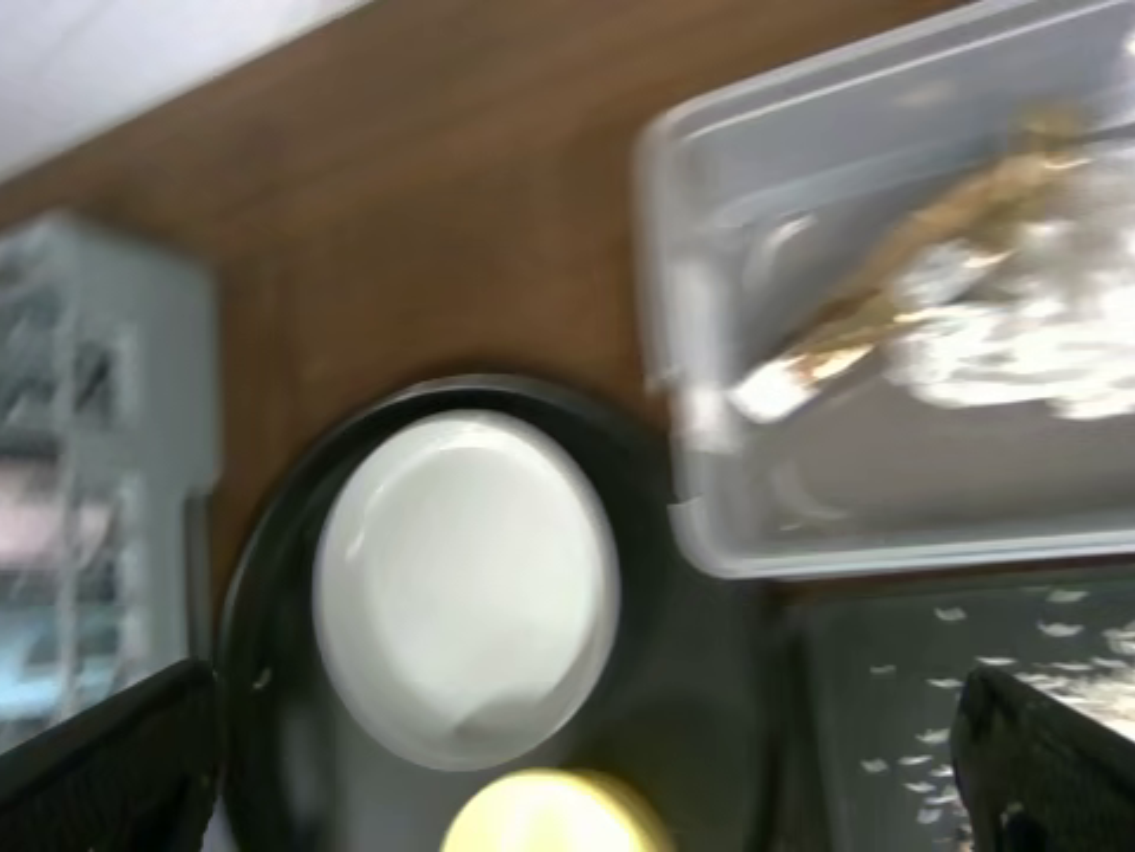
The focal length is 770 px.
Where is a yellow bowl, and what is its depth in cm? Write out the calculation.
Pixel: (547, 808)
Edge pixels: (462, 810), (651, 810)
Apparent size = 651 - 462 = 189 px
Real size: about 9.1 cm
Distance from the camera = focal length * real size / apparent size = 770 * 9.1 / 189 = 37.1 cm
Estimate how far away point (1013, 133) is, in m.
0.313
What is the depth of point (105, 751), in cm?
7.2
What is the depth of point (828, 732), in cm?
34.9
